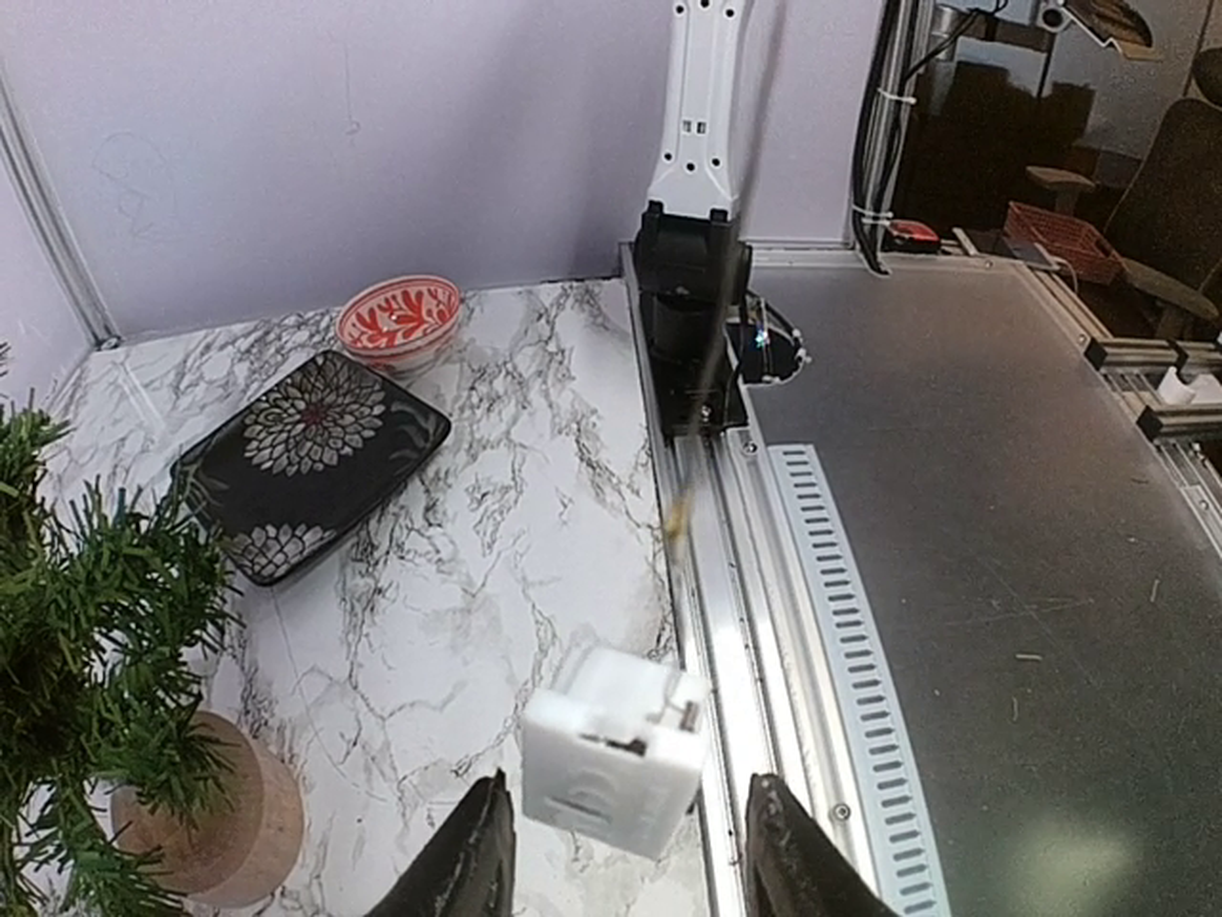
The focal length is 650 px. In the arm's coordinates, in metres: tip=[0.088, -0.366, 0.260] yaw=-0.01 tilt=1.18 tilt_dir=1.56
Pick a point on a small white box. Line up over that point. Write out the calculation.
Small white box: pixel (617, 736)
Where the gripper would land: (629, 806)
Error right in the picture: about -0.001 m
Error up in the picture: about 0.004 m
Picture right, in the arm's axes = (cos(yaw), sin(yaw)) = (cos(-0.01), sin(-0.01)) = (1.000, -0.010)
Picture up, in the arm's axes = (-sin(yaw), cos(yaw)) = (0.010, 1.000)
Move = error right * picture right + error up * picture up = -0.001 * (1.000, -0.010) + 0.004 * (0.010, 1.000) = (-0.001, 0.004) m
New position = tip + move = (0.088, -0.366) + (-0.001, 0.004) = (0.087, -0.362) m
Length of the move = sqrt((-0.001)^2 + 0.004^2) = 0.004 m
Lined up already (within 0.02 m)? 0.004 < 0.02, so yes
